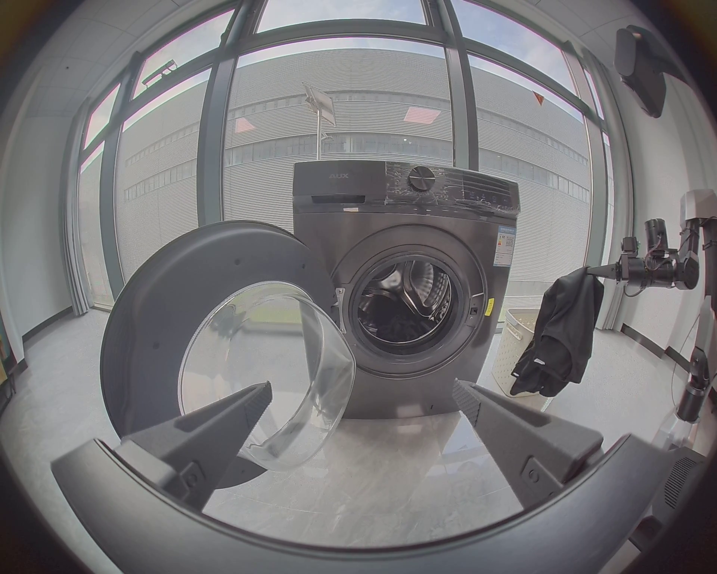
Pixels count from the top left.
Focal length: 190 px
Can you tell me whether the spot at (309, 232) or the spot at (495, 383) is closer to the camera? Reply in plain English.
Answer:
Looking at the spot at (309, 232) and the spot at (495, 383), what sits nearer the lens is the spot at (309, 232).
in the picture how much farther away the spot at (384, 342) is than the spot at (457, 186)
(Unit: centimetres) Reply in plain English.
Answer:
Depth-wise, the spot at (384, 342) exceeds the spot at (457, 186) by 22.0 centimetres.
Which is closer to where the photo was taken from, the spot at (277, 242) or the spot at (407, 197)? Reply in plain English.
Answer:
In this photo, of the spot at (277, 242) and the spot at (407, 197), the one closer to the camera is the spot at (277, 242).
